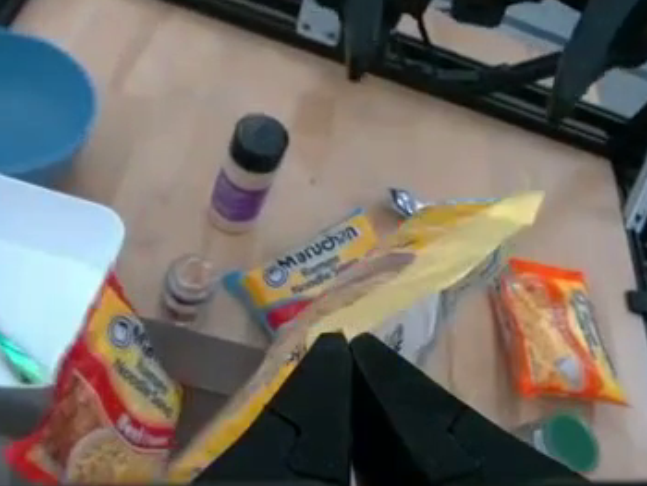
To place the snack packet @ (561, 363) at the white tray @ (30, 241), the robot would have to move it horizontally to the left in the image.
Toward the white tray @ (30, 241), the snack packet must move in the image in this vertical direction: up.
